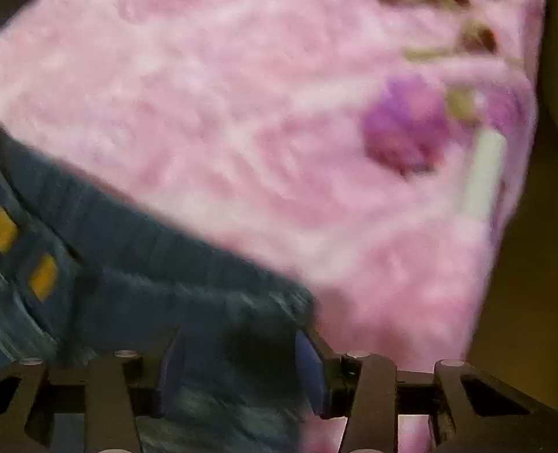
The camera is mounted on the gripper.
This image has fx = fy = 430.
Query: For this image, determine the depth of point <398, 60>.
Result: It's roughly 21.5 cm from the lens.
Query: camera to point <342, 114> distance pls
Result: Approximately 21.8 cm.
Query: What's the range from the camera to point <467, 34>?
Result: Depth: 20.9 cm.
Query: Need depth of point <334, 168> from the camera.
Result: The camera is 21.4 cm from point <334, 168>.
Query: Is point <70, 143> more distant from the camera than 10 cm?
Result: yes
